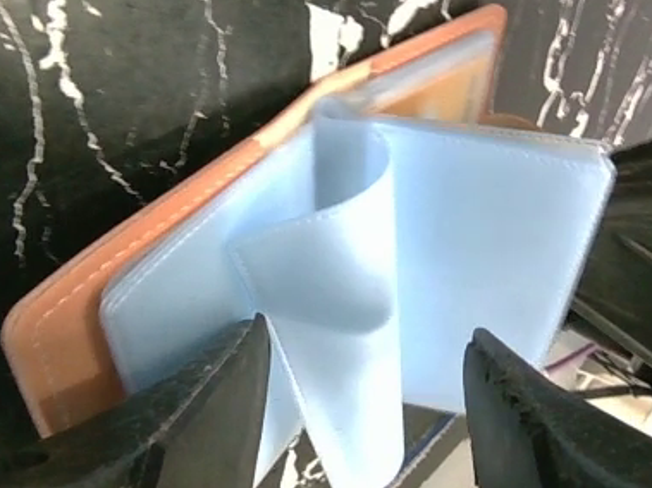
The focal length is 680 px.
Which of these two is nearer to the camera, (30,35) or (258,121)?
(30,35)

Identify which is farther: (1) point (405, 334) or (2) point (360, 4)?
(1) point (405, 334)

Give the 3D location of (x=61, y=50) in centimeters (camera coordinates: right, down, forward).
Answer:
(-3.9, -2.8, 10.2)

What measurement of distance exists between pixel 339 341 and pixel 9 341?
0.233 feet

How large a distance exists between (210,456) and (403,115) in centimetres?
8.6

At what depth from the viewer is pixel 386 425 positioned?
0.177 metres

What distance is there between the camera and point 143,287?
115 mm

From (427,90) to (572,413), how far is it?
0.331ft

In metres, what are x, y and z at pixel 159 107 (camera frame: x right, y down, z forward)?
(-0.029, -0.024, 0.121)

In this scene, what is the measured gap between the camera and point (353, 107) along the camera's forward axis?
15.0cm

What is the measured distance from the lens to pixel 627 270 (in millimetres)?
167

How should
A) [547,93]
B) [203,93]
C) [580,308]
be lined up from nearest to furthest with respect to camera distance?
[203,93], [580,308], [547,93]

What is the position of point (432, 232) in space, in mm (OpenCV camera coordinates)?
(25, -3, 157)

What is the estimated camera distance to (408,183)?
0.496 ft

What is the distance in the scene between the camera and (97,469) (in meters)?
0.071

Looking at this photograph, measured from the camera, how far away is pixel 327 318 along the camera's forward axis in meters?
0.148

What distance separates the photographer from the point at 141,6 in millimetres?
108

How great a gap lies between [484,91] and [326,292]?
91 millimetres

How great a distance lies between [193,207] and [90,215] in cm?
1.8

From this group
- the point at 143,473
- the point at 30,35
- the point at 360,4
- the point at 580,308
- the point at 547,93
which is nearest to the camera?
the point at 143,473

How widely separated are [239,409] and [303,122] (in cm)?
6.3

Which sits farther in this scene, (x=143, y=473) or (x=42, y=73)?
(x=42, y=73)

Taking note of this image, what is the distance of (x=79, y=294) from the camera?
0.356 feet
